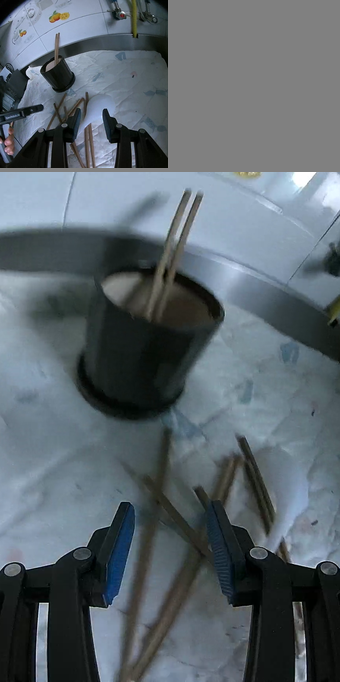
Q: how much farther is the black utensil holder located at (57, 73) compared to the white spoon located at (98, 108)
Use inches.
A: approximately 2.3 in
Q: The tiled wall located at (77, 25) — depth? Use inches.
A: approximately 11.0 in
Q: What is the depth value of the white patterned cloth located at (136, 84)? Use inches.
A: approximately 8.5 in
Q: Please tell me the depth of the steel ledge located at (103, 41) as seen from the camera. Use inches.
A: approximately 11.7 in
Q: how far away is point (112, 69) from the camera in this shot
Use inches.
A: approximately 11.5 in
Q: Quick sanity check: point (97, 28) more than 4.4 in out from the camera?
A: yes
